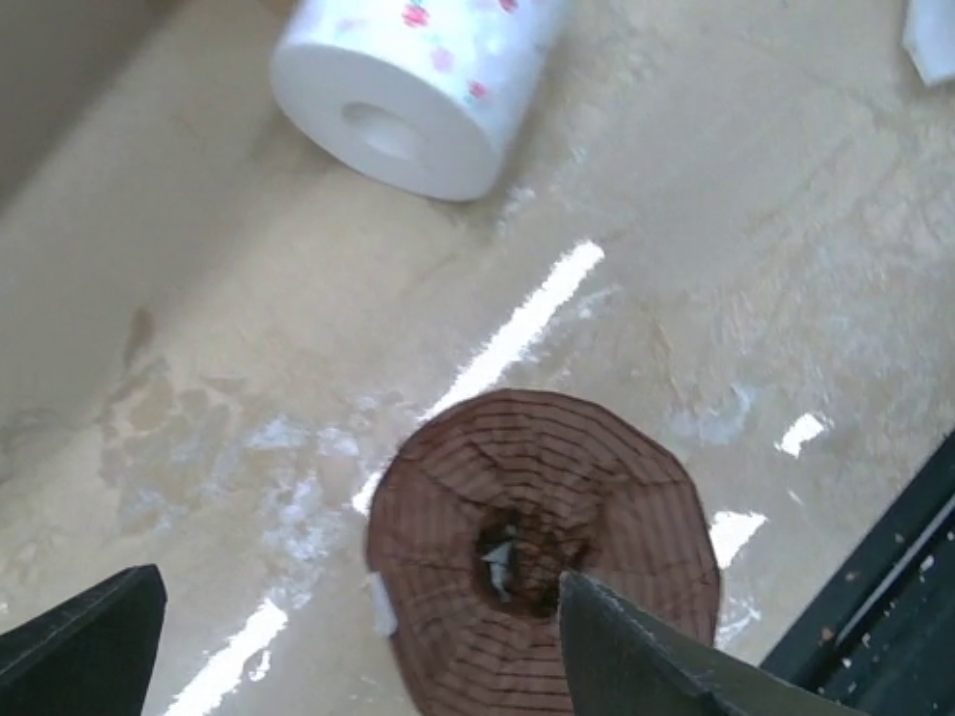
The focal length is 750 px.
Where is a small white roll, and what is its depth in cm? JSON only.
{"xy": [411, 87], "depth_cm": 28.8}
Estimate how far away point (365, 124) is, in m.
0.336
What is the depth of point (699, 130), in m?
0.370
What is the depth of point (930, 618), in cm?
32.7
